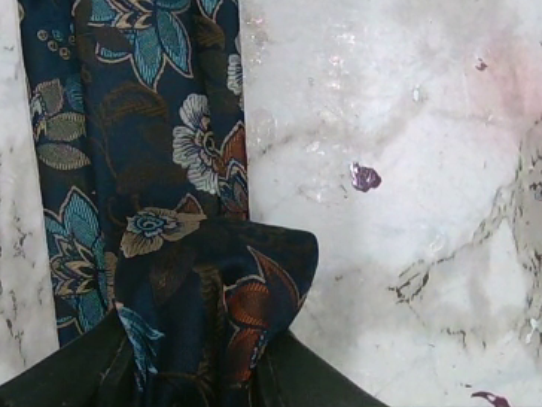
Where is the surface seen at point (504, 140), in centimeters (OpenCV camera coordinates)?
(6.9, -1.8, 17.9)

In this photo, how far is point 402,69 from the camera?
174mm

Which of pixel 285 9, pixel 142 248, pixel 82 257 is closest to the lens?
pixel 142 248

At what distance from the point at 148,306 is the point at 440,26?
0.400 feet

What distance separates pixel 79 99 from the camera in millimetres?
153

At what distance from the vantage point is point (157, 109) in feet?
0.486

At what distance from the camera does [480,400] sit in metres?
0.171

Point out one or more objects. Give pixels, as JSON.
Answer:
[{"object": "tie", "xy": [142, 48]}]

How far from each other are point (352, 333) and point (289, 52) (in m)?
0.081

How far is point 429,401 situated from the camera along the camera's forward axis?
0.552 ft

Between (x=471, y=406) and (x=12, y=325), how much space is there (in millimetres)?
131

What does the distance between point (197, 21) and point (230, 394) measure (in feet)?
0.323

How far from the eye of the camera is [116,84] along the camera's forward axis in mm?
147

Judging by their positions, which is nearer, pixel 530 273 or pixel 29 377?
pixel 29 377

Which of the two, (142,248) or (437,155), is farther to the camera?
(437,155)

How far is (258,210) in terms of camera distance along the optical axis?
163 millimetres

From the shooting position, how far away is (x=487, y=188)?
0.176 meters

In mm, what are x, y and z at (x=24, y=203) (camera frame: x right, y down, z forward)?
(-65, 0, 150)
